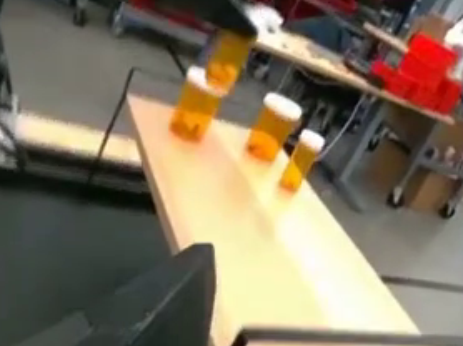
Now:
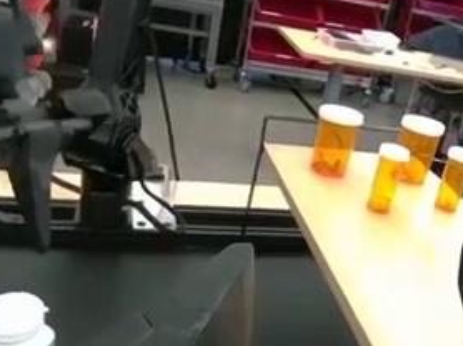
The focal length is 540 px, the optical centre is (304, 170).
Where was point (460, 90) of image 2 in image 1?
[330, 82]
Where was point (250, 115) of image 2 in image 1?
[117, 63]
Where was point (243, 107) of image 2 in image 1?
[112, 52]
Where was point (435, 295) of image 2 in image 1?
[263, 261]
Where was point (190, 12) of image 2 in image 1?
out of view
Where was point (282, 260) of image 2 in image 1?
[125, 212]
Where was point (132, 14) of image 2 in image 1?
out of view
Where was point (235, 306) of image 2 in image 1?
on the gripper
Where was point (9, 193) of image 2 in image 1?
out of view
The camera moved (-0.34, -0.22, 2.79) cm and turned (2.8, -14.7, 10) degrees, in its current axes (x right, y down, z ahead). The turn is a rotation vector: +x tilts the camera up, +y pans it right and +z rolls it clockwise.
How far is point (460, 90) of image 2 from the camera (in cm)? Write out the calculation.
Same point in image 1: (330, 82)
Lens distortion: small
With the camera's turn undone = (330, 82) rotated by (-2.8, 14.7, -10) degrees = (458, 90)
Shift in x = 458 - 460 = -2 px, too small to triangulate
Depth by eye: about 315.0 cm
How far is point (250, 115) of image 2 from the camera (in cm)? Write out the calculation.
Same point in image 1: (117, 63)
Lens distortion: small
With the camera's turn undone = (117, 63) rotated by (-2.8, 14.7, -10) degrees = (250, 116)
Shift in y = 116 - 115 = 1 px, too small to triangulate
Depth by eye: about 390.5 cm
